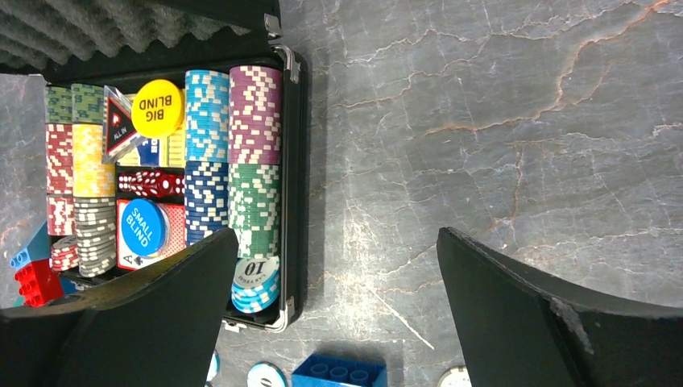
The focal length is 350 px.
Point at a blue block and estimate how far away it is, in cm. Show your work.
Position in the image: (325, 371)
Edge pixels: (295, 370), (386, 370)
Apparent span = 386 - 295 = 91 px
True span ≈ 6.7 cm
Depth = focal length * true span / apparent span = 350 * 6.7 / 91 = 25.8 cm
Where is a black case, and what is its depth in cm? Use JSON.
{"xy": [124, 72], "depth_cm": 29.7}
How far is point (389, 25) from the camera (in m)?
0.24
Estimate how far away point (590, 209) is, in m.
0.20
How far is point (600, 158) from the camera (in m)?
0.20
